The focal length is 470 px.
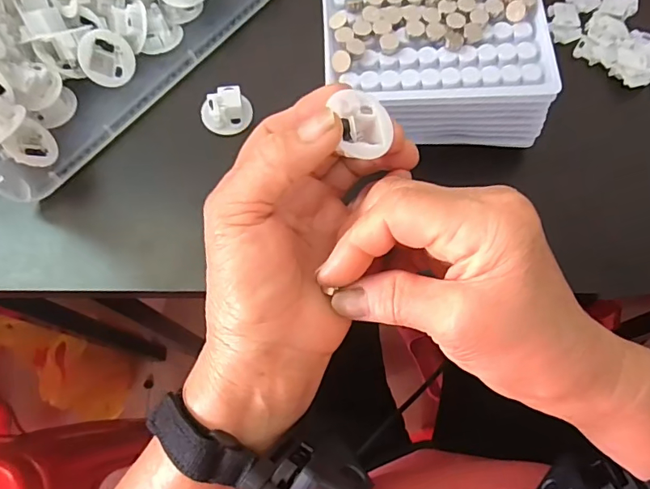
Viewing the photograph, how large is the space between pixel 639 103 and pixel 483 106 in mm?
132

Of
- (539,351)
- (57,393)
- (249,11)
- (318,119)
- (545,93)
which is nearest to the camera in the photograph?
(539,351)

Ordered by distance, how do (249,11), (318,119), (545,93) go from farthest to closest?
(249,11) > (545,93) > (318,119)

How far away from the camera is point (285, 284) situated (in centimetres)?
21.1

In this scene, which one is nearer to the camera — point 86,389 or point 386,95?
point 386,95

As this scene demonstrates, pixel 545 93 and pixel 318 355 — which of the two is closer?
pixel 318 355

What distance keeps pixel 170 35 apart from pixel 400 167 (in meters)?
0.21

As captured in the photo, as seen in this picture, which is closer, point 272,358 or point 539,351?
point 539,351

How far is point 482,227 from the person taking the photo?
0.573ft

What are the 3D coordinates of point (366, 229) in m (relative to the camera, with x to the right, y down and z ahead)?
(0.018, -0.005, 0.199)

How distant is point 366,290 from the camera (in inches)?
8.46

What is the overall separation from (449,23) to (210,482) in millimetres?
278

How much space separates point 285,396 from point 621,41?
1.072 feet

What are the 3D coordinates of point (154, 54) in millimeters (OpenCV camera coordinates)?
(-116, -128, 350)

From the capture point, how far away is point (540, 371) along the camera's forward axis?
0.581 feet

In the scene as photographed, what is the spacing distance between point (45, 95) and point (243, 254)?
0.21 meters

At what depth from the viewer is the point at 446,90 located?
276 millimetres

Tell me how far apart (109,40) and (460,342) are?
29.9 cm

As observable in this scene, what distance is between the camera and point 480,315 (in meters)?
0.17

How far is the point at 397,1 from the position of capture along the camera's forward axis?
29.6 centimetres

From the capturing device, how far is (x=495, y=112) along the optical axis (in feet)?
0.94

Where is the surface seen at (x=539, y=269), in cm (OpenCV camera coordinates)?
(8.1, 1.0, 17.2)

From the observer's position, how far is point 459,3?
29.0 centimetres
